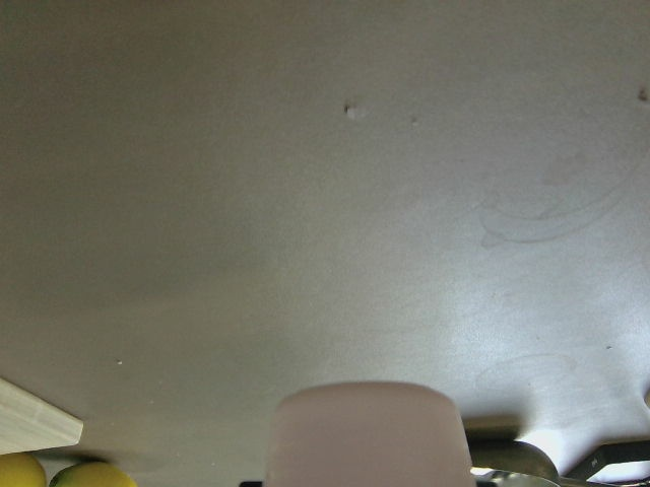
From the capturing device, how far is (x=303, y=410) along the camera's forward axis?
11.6 cm

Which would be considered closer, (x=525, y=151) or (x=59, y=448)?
(x=525, y=151)

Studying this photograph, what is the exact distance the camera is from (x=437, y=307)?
25.0 cm

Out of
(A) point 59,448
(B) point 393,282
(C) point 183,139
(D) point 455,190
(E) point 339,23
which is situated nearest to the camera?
(E) point 339,23

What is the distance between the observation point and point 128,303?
228 mm

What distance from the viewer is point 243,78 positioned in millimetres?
137

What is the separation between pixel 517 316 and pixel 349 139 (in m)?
0.163

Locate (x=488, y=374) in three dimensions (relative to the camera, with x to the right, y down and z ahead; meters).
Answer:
(0.113, 0.093, 0.329)

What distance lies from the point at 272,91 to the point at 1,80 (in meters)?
0.077

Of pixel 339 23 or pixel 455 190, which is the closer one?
pixel 339 23

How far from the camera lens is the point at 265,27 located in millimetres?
126

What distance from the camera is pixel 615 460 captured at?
0.496 metres

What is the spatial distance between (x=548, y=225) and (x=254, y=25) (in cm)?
14.6

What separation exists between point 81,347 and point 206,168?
15.8cm

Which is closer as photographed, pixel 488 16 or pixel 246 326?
pixel 488 16

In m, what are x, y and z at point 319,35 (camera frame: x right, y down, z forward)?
(-0.002, -0.057, 0.128)

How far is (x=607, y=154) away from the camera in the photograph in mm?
170

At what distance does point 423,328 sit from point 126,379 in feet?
0.613

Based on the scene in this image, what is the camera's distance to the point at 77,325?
0.787 feet

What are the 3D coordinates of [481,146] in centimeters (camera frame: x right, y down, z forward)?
(5.4, -3.3, 16.4)

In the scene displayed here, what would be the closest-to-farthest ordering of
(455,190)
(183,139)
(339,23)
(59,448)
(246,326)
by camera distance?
(339,23) → (183,139) → (455,190) → (246,326) → (59,448)

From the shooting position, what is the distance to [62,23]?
0.121 metres

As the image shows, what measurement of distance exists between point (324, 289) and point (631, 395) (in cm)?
31.3
